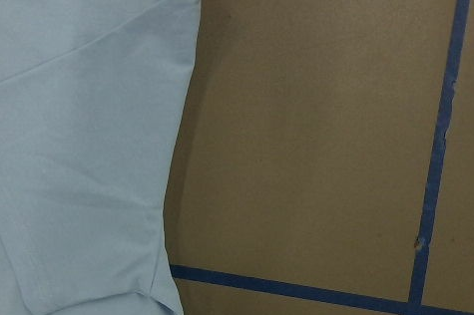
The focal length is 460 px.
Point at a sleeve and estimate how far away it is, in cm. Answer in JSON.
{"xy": [69, 140], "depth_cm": 35.6}
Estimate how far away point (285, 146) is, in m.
0.35
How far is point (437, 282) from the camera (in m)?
0.35
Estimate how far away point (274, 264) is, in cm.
35.2
